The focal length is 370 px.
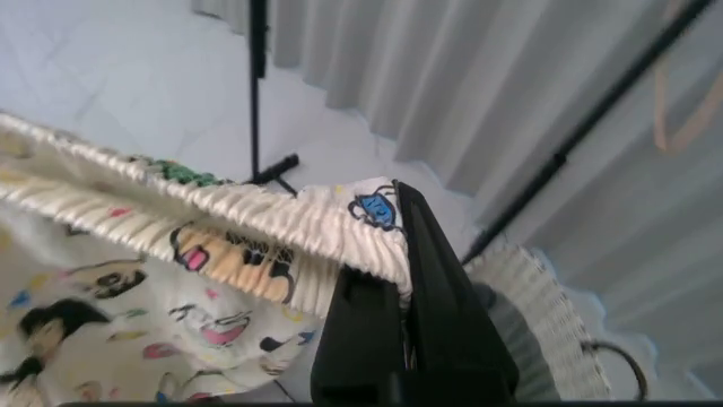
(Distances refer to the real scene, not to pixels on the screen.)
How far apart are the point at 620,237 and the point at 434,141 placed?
71.1 centimetres

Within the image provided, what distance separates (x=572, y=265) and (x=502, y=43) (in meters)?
0.801

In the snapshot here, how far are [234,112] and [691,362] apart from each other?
1853mm

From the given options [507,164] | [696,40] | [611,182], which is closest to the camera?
[696,40]

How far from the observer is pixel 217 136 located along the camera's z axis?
1.425 metres

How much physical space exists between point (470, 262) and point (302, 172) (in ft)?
2.711

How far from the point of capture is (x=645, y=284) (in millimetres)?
1160

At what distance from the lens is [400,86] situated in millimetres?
1422

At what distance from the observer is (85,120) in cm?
131.2

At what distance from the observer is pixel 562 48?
100.6 centimetres

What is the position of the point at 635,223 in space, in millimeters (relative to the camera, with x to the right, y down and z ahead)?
(816, 59, 1070)

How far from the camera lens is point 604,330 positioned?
1282mm

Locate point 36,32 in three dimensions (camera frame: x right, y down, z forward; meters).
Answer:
(-1.378, -0.729, 1.534)

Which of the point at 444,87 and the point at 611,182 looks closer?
the point at 611,182

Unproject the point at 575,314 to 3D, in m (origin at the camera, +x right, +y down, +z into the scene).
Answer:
(0.444, 0.230, 0.746)

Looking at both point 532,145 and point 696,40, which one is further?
point 532,145

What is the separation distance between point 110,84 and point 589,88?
5.584 ft

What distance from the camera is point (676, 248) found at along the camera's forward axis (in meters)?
1.054

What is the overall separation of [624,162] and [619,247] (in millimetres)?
296

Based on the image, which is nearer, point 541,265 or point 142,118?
point 541,265

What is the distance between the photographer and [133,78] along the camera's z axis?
150.6 cm

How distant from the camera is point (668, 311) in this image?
1.132 m

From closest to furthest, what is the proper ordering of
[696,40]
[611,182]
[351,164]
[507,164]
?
[696,40] < [611,182] < [507,164] < [351,164]
